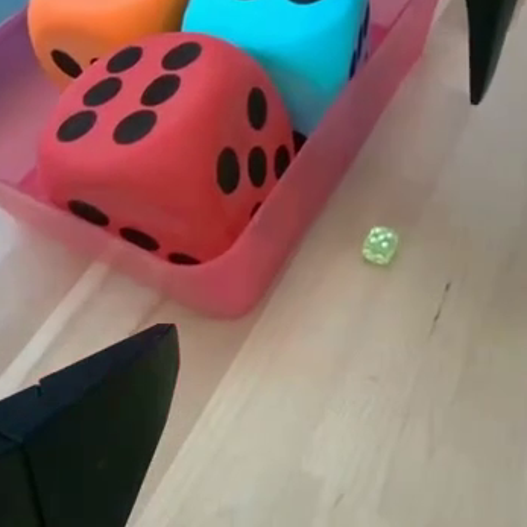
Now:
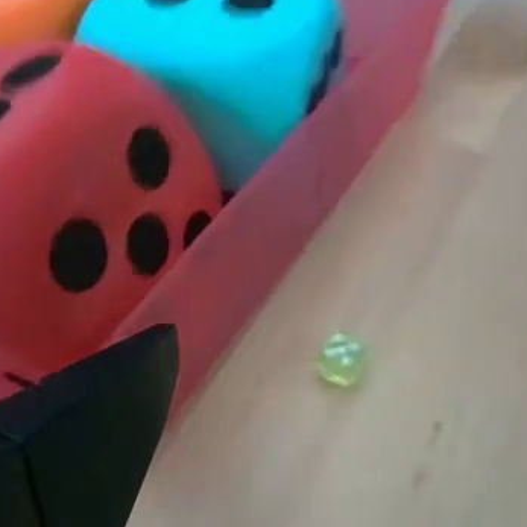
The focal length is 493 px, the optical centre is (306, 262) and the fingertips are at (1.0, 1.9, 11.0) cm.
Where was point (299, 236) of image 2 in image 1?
[344, 159]
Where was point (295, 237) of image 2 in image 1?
[342, 160]
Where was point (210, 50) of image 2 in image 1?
[285, 34]
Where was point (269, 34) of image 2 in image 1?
[325, 16]
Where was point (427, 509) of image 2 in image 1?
[442, 336]
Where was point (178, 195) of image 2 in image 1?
[270, 134]
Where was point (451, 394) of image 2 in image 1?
[457, 265]
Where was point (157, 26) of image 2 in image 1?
[243, 14]
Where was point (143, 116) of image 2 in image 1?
[253, 82]
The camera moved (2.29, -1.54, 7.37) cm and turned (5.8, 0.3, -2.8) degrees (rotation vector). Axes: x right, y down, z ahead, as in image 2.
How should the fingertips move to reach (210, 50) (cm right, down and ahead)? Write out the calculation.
Match in image 1: (285, 34)
Lens distortion: small
With the camera's turn undone = (285, 34) rotated by (-5.8, -0.3, 2.8) degrees = (293, 91)
Disparity in x = 293 − 210 = 83 px
Pixels from centre = 293 − 306 = -13 px
Depth = (focal length × move right − pixels from centre × move ahead) / disparity = (493 × 2.29 − (-13) × 7.37) / 83 = (1128.97 − (-95.81)) / 83 = 1224.78 / 83 = 14.8 cm
Right of the camera = (x − centre x) × depth / focal length = (210 − 306) × 14.8 / 493 = -2.9 cm
Down from the camera = (y − centre y) × depth / focal length = (50 − 262) × 14.8 / 493 = -6.4 cm
Offset = (right, down, depth) − fingertips = (-2.9, -6.4, 14.8) − (1.0, 1.9, 11.0) = (-3.9, -8.3, 3.8) cm
Between the fingers? no
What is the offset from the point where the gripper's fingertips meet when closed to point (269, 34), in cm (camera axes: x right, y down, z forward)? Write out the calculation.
Match in image 1: (325, 16)
Lens distortion: small
With the camera's turn undone = (325, 16) rotated by (-5.8, -0.3, 2.8) degrees = (332, 77)
Disparity in x = 332 − 269 = 63 px
Pixels from centre = 332 − 306 = 26 px
Depth = (focal length × move right − pixels from centre × move ahead) / disparity = (493 × 2.29 − 26 × 7.37) / 63 = (1128.97 − 191.62) / 63 = 937.35 / 63 = 14.9 cm
Right of the camera = (x − centre x) × depth / focal length = (269 − 306) × 14.9 / 493 = -1.1 cm
Down from the camera = (y − centre y) × depth / focal length = (34 − 262) × 14.9 / 493 = -6.9 cm
Offset = (right, down, depth) − fingertips = (-1.1, -6.9, 14.9) − (1.0, 1.9, 11.0) = (-2.1, -8.8, 3.9) cm
Between the fingers? no
